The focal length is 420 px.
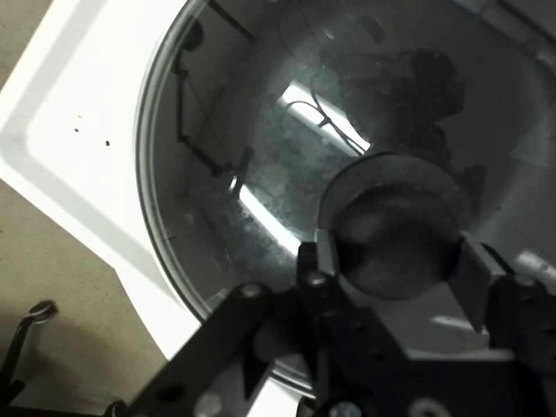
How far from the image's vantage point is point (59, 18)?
0.298 metres

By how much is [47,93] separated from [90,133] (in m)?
0.041

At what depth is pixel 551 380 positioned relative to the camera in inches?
2.97

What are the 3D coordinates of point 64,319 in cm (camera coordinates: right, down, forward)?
(-72.4, 37.9, 151.4)

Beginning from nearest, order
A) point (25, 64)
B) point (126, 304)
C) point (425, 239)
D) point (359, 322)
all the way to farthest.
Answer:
point (359, 322), point (425, 239), point (25, 64), point (126, 304)

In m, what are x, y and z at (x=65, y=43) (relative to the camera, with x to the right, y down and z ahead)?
(-0.148, -0.116, 0.312)

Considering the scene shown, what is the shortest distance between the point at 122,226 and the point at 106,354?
4.449 ft

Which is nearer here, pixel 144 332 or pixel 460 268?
pixel 460 268

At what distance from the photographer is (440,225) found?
0.146 m

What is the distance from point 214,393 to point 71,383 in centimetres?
180.4

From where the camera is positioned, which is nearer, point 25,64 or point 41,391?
point 25,64

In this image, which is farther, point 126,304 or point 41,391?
point 41,391

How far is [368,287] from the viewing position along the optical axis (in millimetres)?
155

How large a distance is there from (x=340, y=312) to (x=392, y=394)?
0.097 ft

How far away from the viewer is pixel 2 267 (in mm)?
1475

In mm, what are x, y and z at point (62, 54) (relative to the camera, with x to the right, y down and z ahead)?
(-154, -110, 319)

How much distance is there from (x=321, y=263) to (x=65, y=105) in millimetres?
288

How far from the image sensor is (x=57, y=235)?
1.394 m

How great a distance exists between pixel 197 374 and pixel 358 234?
82 millimetres

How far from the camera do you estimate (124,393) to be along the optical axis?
5.272 ft

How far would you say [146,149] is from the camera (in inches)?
8.31

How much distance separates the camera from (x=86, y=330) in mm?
1520

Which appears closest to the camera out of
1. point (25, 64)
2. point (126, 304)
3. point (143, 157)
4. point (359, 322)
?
point (359, 322)
